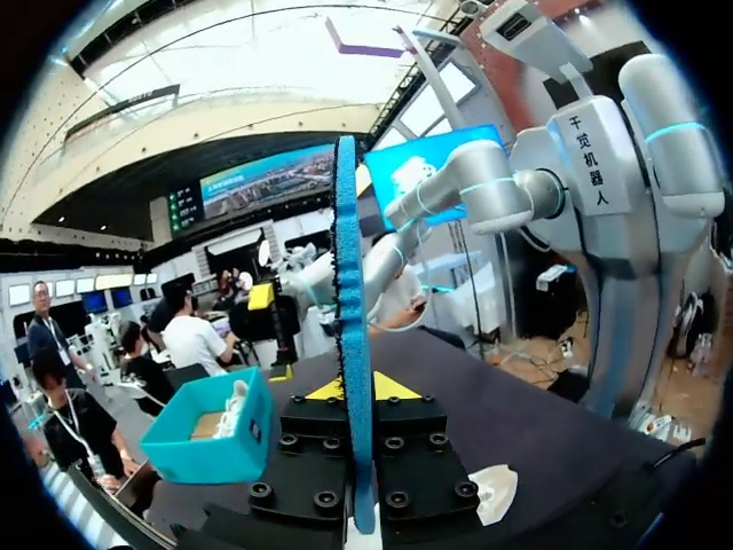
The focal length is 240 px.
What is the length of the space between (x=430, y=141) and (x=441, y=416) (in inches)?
72.13

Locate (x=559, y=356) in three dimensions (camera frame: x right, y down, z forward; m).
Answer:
(1.546, 0.605, 1.385)

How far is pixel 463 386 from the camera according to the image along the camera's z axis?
55.6 centimetres

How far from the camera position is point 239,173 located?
17.990 feet

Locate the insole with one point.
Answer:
(348, 332)

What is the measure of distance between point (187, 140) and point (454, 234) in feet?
18.54

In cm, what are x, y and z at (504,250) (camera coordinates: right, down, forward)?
(108.0, -23.2, 163.5)

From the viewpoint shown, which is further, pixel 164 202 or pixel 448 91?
pixel 164 202

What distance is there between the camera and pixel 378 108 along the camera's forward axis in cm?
501.5

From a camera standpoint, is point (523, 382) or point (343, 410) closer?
point (343, 410)

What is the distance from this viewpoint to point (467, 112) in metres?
2.26

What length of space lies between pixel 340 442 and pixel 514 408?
0.53 metres

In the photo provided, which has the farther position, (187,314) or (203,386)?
(187,314)

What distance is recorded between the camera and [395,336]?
102.4 centimetres

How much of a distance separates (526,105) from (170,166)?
22.195ft

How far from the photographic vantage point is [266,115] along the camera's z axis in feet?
13.35

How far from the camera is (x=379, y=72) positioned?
356.3cm

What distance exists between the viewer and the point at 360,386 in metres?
0.07
